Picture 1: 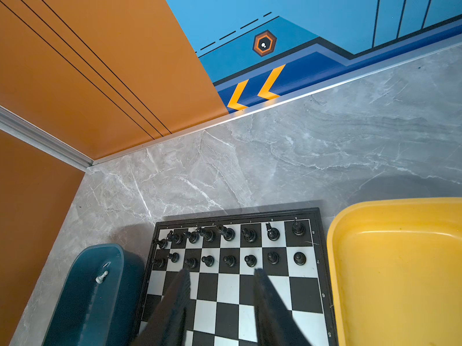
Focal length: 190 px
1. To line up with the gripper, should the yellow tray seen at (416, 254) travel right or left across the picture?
left
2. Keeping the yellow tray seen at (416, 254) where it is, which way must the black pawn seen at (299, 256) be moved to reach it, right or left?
right
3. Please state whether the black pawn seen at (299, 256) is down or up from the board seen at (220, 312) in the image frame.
up
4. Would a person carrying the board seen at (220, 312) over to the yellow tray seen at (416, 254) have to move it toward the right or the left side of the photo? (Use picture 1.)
right
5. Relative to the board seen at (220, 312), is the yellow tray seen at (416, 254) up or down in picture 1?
up
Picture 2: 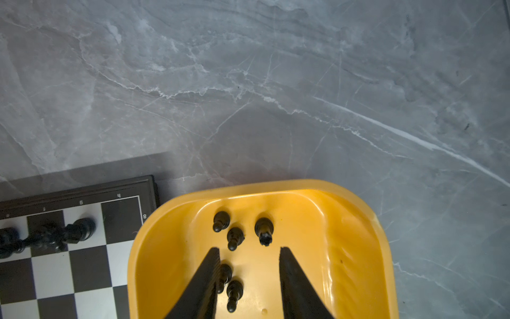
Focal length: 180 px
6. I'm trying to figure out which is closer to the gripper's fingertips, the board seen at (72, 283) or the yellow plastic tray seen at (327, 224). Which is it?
yellow plastic tray
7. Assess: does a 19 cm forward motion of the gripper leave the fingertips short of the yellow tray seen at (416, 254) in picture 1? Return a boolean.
False
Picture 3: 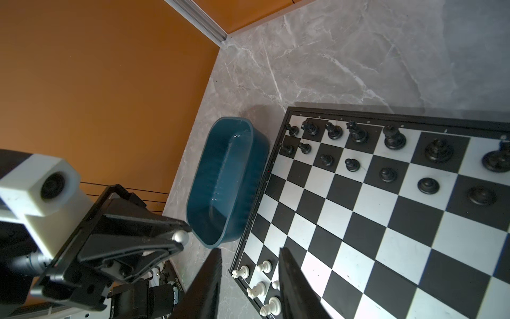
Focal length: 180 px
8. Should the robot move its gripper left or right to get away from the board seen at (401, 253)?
left
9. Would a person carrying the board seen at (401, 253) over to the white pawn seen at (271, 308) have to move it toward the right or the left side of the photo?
left
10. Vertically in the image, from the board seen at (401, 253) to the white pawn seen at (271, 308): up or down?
down
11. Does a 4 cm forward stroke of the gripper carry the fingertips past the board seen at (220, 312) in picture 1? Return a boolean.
False
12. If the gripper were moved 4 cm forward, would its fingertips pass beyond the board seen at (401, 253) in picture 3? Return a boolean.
False
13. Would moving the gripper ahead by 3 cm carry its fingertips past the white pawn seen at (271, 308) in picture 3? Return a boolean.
False
